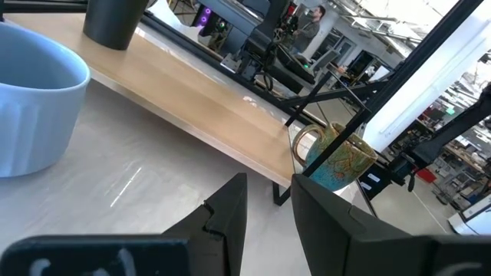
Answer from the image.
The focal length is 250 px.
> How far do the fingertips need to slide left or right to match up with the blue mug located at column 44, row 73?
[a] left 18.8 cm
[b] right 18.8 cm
[a]
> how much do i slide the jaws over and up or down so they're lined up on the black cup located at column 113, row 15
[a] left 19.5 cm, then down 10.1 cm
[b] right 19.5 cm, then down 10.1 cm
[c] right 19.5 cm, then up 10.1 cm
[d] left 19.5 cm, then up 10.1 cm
[d]
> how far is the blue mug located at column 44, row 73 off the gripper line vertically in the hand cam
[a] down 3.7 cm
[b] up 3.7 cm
[b]
